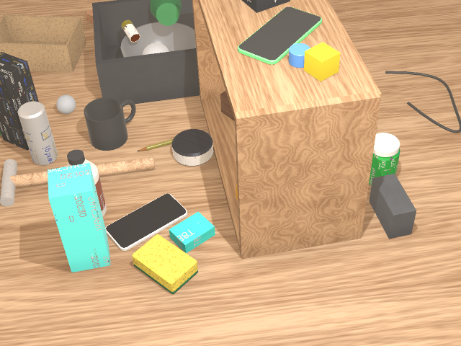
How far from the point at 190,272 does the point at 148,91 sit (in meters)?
0.519

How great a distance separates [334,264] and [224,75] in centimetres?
39.7

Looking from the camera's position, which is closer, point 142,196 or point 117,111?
point 142,196

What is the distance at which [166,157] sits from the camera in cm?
147.1

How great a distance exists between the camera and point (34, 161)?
4.792ft

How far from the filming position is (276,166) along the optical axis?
1124 millimetres

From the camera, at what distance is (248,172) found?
1.122 meters

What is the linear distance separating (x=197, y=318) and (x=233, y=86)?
1.291 ft

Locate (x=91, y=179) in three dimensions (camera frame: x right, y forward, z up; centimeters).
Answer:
(-22.9, 116.2, -1.1)

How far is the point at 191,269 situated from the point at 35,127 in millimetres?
442

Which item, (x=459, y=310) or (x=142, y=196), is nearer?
(x=459, y=310)

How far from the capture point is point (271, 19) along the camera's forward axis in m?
1.217

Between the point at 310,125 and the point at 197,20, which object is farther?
the point at 197,20

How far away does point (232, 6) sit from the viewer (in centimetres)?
127.0

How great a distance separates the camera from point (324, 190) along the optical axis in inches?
46.68

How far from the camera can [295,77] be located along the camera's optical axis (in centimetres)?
110.9

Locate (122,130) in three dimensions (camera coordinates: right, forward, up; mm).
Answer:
(-229, 1482, 89)
